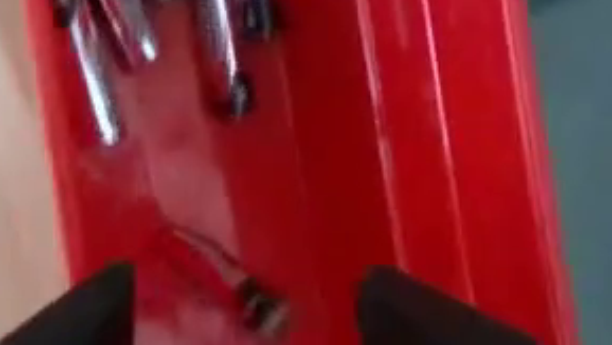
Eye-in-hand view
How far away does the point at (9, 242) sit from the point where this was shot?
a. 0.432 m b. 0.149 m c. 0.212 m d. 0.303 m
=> c
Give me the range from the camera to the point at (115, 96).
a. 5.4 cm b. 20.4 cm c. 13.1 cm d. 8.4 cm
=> b
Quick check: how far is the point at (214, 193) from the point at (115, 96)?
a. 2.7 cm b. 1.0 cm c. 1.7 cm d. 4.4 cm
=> d
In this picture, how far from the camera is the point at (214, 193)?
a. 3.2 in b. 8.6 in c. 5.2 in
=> b
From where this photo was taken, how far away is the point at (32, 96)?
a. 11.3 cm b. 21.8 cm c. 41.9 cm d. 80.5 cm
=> b
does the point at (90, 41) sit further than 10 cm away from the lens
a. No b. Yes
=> b
